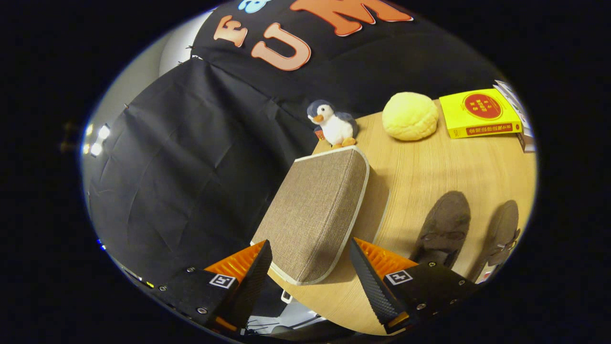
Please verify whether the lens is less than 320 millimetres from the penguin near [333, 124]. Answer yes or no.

No

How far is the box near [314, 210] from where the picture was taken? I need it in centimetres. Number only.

22.8

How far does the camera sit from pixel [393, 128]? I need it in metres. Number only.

0.347

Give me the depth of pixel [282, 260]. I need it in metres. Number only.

0.206

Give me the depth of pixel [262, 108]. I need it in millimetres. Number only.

872

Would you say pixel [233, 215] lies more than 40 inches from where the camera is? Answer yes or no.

No

